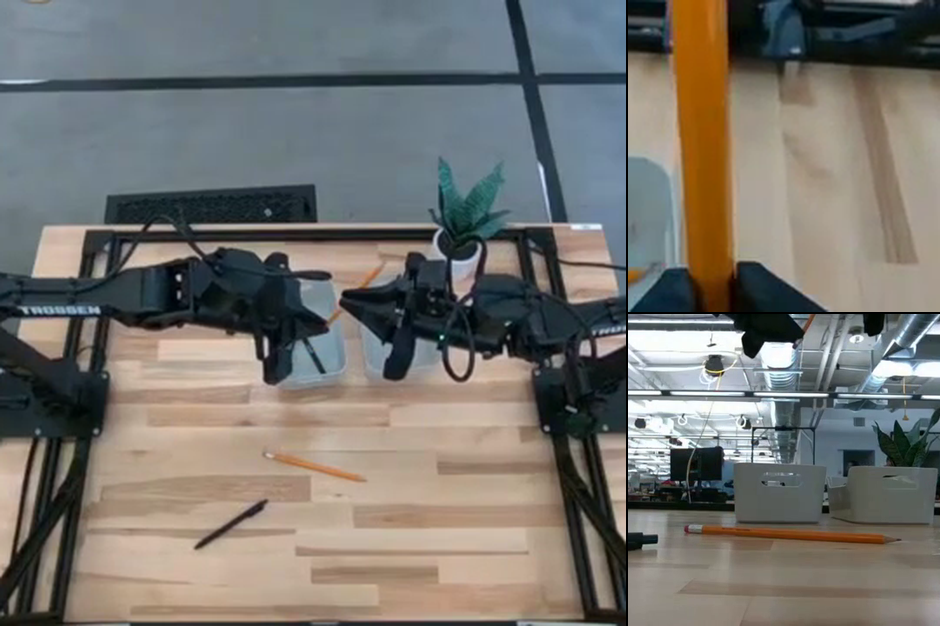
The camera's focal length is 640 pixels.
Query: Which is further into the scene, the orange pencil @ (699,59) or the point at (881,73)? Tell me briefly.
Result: The farther one is the point at (881,73).
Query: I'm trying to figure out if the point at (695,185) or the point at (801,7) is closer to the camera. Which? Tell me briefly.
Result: Pretty sure it's the point at (695,185).
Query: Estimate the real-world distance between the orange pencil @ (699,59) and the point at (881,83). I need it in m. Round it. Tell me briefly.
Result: Looks like 0.52 meters.
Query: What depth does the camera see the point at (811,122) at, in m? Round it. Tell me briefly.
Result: Roughly 0.55 meters.
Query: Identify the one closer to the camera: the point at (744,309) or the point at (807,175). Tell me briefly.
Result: The point at (744,309).
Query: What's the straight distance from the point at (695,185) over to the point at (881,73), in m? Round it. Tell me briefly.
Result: About 0.53 meters, straight-line.
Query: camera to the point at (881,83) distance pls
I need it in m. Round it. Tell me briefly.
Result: Maybe 0.59 meters.
